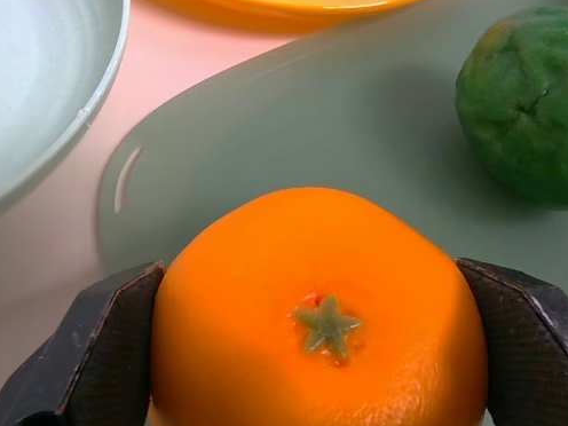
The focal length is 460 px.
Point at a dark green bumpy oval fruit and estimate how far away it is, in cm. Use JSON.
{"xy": [546, 80], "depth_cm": 12.1}
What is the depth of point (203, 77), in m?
0.173
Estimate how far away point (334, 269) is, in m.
0.083
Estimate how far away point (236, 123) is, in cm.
16.3
